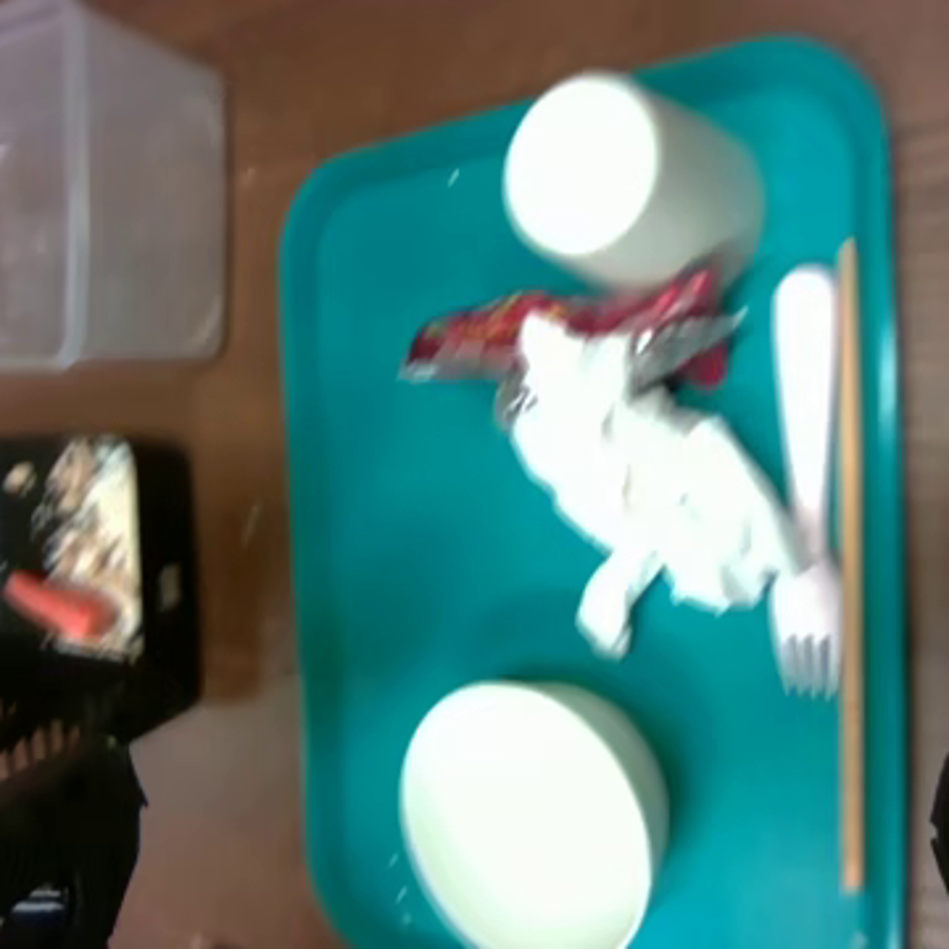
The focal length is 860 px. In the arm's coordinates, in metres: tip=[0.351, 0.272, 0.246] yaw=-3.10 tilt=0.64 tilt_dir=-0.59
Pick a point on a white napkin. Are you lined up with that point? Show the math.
White napkin: pixel (657, 486)
Going straight down, the gripper lands at: (893, 533)
Error right in the image ≈ -0.081 m
Error up in the image ≈ 0.014 m
Image right, in the arm's axes = (cos(yaw), sin(yaw)) = (cos(-3.10), sin(-3.10)) = (-0.999, -0.042)
Image up, in the arm's axes = (-sin(yaw), cos(yaw)) = (0.042, -0.999)
Move = error right · image right + error up · image up = -0.081 · (-0.999, -0.042) + 0.014 · (0.042, -0.999) = (0.082, -0.011) m
Target = tip + move = (0.351, 0.272) + (0.082, -0.011) = (0.433, 0.261) m
Distance to move = √(0.082² + (-0.011)²) = 0.083 m
Lined up (within 0.02 m)? 0.083 ≥ 0.02, so no
